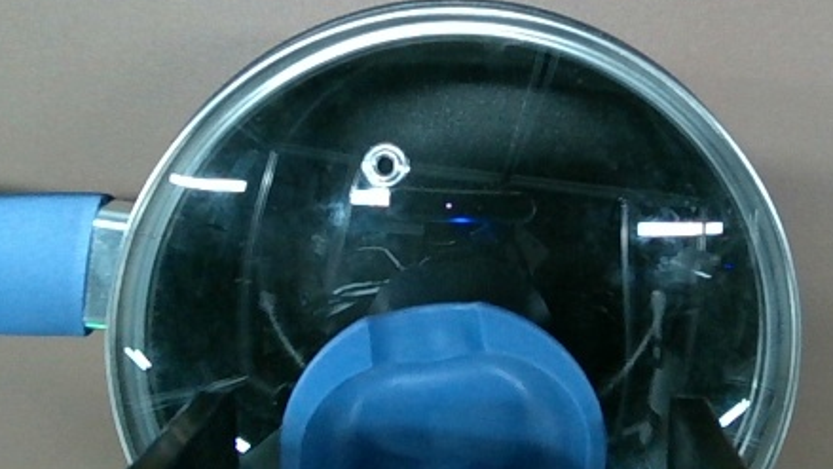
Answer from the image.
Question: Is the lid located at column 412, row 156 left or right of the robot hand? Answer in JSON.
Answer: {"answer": "left"}

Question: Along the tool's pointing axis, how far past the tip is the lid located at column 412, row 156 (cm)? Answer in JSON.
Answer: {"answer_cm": 2.1}

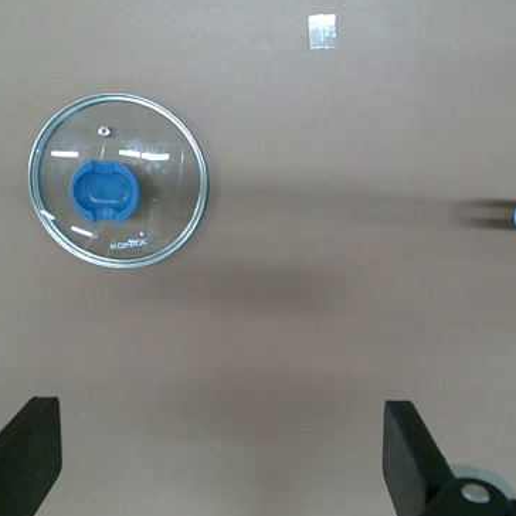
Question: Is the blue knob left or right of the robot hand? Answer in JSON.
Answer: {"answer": "left"}

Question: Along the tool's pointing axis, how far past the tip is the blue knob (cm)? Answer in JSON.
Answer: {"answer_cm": 33.0}

